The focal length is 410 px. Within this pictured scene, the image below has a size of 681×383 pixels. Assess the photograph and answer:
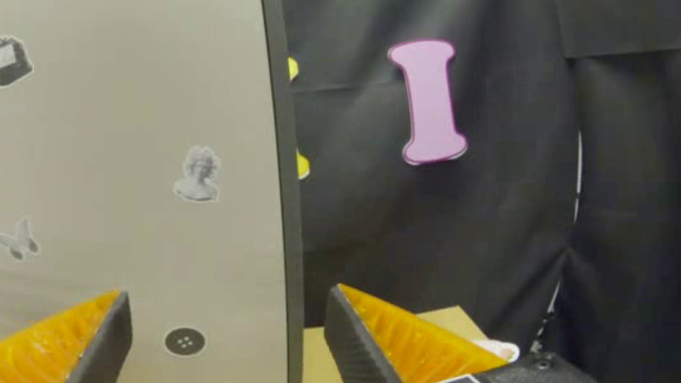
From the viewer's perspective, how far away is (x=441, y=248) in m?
1.060

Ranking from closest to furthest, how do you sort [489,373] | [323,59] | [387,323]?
[489,373] < [387,323] < [323,59]

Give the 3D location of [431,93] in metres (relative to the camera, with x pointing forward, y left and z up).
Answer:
(0.987, -0.241, 0.268)

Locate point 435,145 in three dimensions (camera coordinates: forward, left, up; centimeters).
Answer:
(100.9, -24.6, 12.5)

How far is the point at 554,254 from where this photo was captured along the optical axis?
1.070 m

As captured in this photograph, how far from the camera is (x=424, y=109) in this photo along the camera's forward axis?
0.993 m

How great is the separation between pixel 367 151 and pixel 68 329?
930 millimetres

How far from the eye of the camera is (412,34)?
96.9 cm

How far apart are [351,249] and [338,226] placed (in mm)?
77

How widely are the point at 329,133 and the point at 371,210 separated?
0.241 m

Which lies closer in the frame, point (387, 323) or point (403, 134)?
point (387, 323)

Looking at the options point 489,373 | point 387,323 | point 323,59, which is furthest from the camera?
point 323,59

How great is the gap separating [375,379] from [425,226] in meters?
0.967

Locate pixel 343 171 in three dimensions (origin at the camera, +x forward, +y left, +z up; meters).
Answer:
(1.007, -0.009, 0.055)

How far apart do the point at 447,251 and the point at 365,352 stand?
3.278 feet

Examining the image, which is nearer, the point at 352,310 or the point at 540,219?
the point at 352,310

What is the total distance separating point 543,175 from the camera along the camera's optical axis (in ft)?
3.366

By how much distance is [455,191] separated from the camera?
1.034m

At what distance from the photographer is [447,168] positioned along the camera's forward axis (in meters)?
1.023

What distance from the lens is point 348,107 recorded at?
0.984 meters

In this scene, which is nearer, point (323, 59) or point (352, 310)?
point (352, 310)

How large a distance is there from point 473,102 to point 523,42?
0.255 meters

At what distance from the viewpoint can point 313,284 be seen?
41.65 inches
